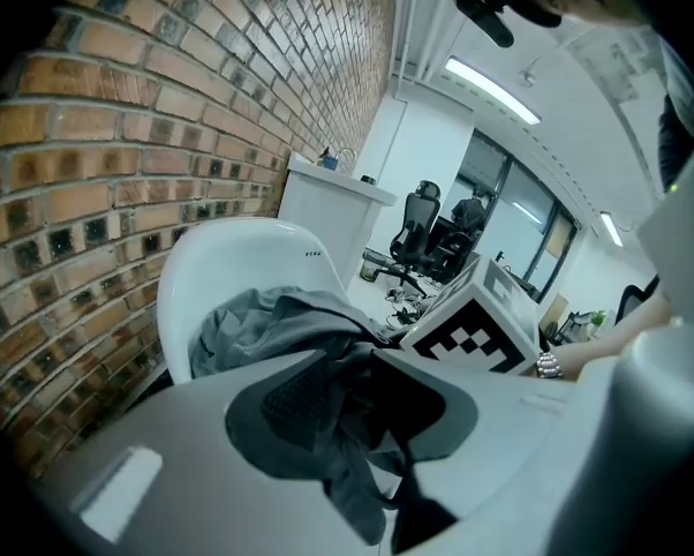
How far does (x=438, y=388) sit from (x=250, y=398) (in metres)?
0.075

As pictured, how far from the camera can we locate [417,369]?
78 millimetres

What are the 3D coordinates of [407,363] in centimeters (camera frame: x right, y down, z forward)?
(3.2, 4.6, 8.6)

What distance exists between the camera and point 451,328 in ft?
0.336

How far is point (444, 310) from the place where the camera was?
0.104 m

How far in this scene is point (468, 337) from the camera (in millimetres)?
96

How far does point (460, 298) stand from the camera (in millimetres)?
98

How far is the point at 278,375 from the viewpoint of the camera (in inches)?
2.90

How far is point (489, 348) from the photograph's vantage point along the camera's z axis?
0.288 ft

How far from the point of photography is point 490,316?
0.087 meters

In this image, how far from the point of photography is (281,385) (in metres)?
0.068

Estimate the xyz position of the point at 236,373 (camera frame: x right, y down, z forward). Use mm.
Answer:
(-53, 47, 72)

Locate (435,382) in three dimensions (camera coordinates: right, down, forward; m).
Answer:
(0.038, 0.046, 0.066)
